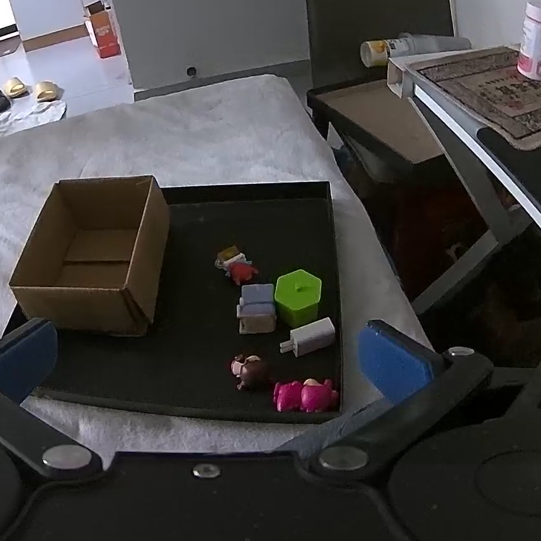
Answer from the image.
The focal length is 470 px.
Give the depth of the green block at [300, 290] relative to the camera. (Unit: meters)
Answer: 0.442 meters
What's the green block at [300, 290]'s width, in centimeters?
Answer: 4.4 centimeters
